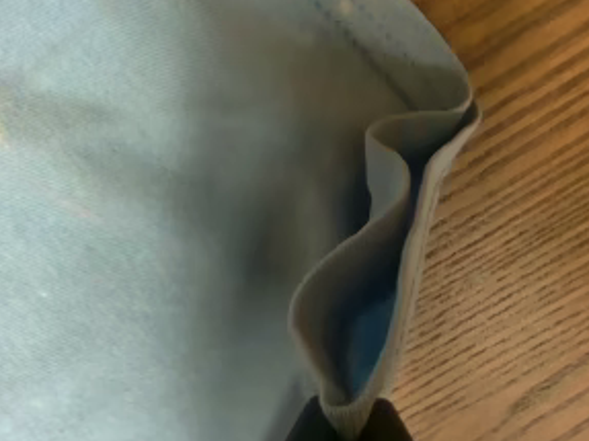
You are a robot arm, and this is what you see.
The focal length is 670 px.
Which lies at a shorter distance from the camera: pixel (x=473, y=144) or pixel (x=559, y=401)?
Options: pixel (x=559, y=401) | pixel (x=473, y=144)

pixel (x=473, y=144)

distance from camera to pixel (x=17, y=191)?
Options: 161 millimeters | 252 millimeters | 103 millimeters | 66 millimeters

161 millimeters

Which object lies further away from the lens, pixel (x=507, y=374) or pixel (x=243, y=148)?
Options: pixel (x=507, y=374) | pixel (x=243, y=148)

pixel (x=507, y=374)

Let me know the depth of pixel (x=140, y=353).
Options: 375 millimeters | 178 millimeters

178 millimeters

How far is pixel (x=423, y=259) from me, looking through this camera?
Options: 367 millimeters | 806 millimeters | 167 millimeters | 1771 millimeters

167 millimeters

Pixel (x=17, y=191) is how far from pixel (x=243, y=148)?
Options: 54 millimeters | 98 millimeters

54 millimeters

